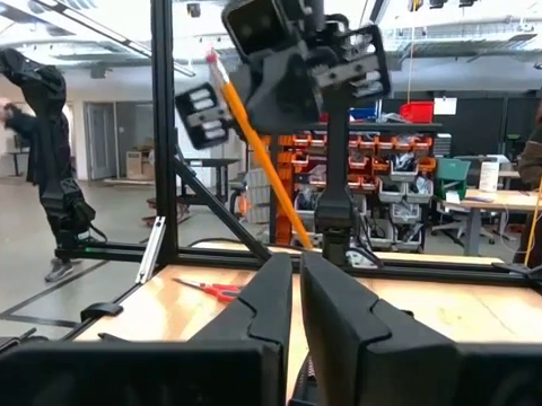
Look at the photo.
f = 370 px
Input: In this picture, how far from the camera is the surface at x=492, y=78? Answer in a sentence.
Output: From the lens, the surface at x=492, y=78 is about 4.29 m away.
Input: does the surface at x=267, y=277 exceed 0.037 m in distance from the camera
Output: yep
Input: Not the pixel distance, the real one: how far is the surface at x=396, y=137 from the surface at x=110, y=150? Answer in a sentence.
Output: Measured point to point, the surface at x=396, y=137 and the surface at x=110, y=150 are 3.77 m apart.
Input: Say the depth of the surface at x=461, y=120. Answer in a sentence.
Output: The surface at x=461, y=120 has a depth from the camera of 3.91 m.
Input: Which one is less deep in the scene, the surface at x=398, y=146 or the surface at x=110, y=150? Answer in a sentence.
Output: The surface at x=398, y=146 and the surface at x=110, y=150 differ in depth, and the closer of them is the surface at x=398, y=146.
Input: In three-dimensional space, how far apart are the surface at x=461, y=120 and the surface at x=267, y=277? Answer in a sentence.
Output: The vector from the surface at x=461, y=120 to the surface at x=267, y=277 has a length of 4.41 m.
